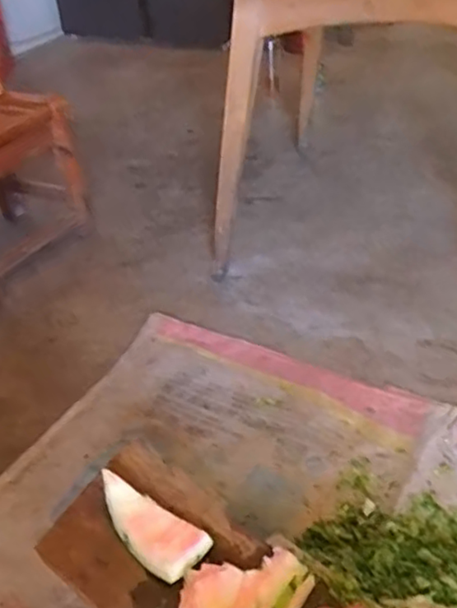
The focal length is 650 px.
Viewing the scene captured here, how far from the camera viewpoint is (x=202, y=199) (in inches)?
67.73

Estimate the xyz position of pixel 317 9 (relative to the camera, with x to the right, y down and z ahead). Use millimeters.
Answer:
(151, -499, 1105)

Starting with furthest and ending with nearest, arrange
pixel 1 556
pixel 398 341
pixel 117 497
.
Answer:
pixel 398 341
pixel 1 556
pixel 117 497

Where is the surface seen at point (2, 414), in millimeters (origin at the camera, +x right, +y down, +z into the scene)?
(-396, 193, 1127)

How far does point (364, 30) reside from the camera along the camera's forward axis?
106.27 inches

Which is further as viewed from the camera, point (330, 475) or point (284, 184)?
point (284, 184)

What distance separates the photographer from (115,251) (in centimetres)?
152.1

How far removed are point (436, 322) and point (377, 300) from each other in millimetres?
121

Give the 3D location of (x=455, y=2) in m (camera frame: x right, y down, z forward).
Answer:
(0.345, -0.458, 0.994)

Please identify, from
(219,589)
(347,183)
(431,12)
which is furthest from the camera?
(347,183)

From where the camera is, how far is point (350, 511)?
35.63 inches

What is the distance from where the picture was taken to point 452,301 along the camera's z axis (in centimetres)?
131.9

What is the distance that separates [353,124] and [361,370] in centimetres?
107.5

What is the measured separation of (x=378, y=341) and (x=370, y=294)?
0.410 feet

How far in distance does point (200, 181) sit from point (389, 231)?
0.530 meters

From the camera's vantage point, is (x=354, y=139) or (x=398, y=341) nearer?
(x=398, y=341)

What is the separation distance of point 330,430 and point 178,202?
2.946 feet

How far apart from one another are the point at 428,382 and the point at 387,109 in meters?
1.300

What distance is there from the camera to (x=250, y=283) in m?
1.373

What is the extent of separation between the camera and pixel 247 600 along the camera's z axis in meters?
0.565

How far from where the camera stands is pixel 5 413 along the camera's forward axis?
1129 millimetres

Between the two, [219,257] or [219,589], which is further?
[219,257]

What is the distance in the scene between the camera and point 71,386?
47.43 inches
